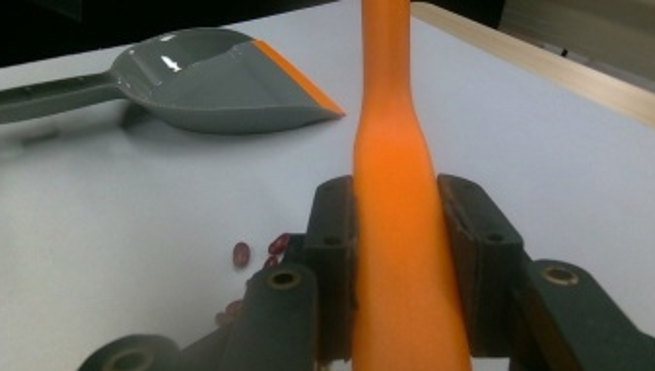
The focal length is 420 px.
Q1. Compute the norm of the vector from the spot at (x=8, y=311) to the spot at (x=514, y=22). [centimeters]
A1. 165.0 centimeters

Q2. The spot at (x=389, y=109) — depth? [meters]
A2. 0.095 meters

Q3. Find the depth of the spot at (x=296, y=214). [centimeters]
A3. 25.1 centimeters

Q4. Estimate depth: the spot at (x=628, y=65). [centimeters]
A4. 119.8 centimeters

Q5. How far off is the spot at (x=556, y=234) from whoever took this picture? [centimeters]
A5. 22.5 centimeters

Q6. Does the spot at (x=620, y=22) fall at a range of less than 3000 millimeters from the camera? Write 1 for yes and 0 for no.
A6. 1

